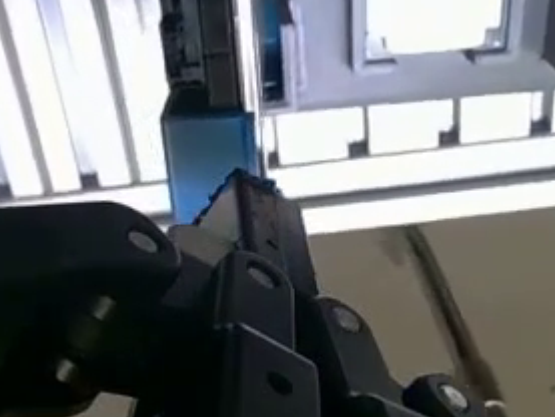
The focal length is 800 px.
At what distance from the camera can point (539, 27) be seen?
31.8 centimetres

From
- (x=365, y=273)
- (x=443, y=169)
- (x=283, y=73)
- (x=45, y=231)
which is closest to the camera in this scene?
(x=45, y=231)

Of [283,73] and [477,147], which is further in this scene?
[477,147]

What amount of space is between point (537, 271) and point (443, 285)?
28.24 inches

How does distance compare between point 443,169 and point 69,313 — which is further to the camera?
point 443,169

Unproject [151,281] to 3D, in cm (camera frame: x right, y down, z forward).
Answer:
(-1.7, 1.0, 10.5)

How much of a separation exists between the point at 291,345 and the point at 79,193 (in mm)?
262

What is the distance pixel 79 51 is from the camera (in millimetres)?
319

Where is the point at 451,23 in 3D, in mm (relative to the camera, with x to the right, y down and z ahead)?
(64, -68, 302)

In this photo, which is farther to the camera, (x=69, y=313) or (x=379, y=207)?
(x=379, y=207)

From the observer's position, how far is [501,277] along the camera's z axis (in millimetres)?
1319

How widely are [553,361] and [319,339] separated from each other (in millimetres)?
1392

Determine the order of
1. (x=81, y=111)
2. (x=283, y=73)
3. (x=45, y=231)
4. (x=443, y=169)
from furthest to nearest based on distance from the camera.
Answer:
(x=443, y=169)
(x=81, y=111)
(x=283, y=73)
(x=45, y=231)

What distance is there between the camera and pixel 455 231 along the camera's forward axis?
1.298 metres

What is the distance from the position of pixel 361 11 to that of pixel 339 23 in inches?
0.54

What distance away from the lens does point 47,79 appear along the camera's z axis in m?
0.323

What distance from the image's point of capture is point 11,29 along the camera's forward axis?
313 mm

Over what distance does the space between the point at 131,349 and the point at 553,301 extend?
1.336 m

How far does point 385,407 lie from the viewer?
10.0 cm

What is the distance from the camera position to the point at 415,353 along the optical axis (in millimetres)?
1432

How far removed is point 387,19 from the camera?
300 millimetres

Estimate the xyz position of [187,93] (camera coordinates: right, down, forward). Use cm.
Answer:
(-1.9, -2.4, 17.0)

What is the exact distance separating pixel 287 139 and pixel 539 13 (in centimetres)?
11.0
